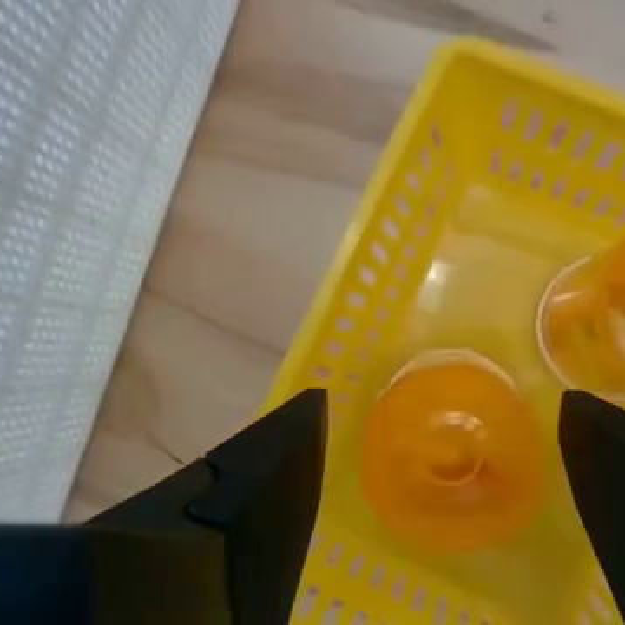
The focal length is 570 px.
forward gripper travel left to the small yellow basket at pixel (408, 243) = 6.5 centimeters
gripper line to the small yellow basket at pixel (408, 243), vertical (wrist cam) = 1.8 centimeters up
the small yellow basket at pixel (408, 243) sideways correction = 0.6 centimeters to the left
